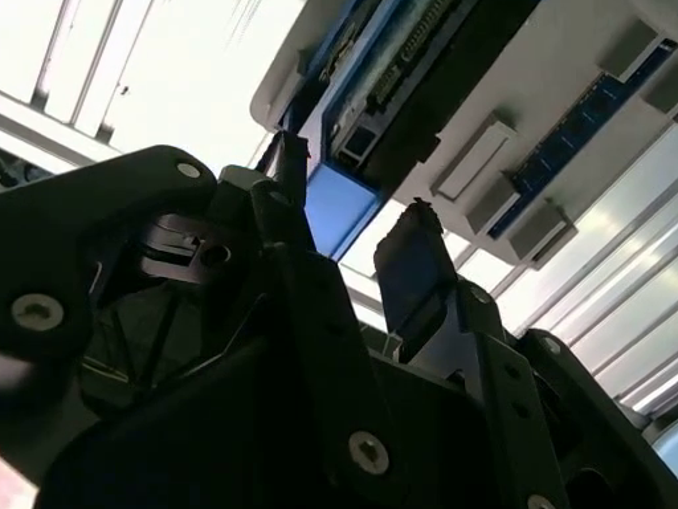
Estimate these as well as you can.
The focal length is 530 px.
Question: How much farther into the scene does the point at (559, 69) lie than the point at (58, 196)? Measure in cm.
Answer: 20.2 cm

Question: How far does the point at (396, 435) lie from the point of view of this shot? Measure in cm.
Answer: 6.9 cm

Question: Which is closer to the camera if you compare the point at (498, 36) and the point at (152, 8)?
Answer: the point at (498, 36)

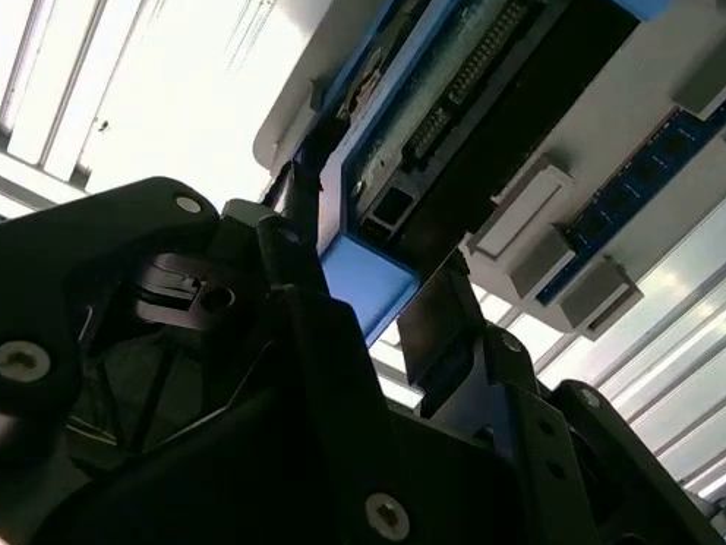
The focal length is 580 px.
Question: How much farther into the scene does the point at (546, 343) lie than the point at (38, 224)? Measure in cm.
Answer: 27.1 cm

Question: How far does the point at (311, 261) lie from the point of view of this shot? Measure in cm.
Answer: 10.9 cm

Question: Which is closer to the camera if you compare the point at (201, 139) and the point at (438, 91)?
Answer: the point at (438, 91)

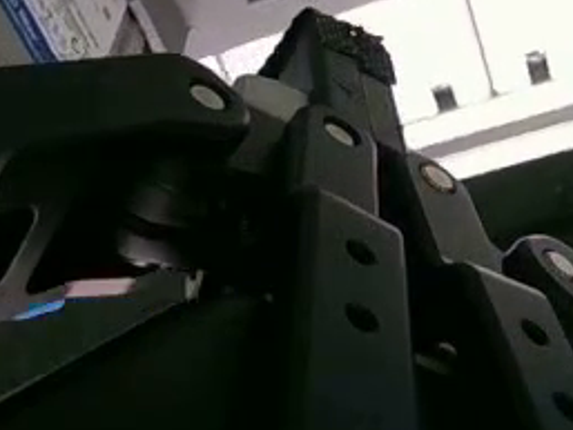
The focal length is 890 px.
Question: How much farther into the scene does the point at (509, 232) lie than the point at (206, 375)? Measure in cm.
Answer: 137.7 cm

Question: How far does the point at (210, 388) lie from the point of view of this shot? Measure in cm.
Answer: 7.9 cm

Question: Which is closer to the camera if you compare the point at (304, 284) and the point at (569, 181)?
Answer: the point at (304, 284)

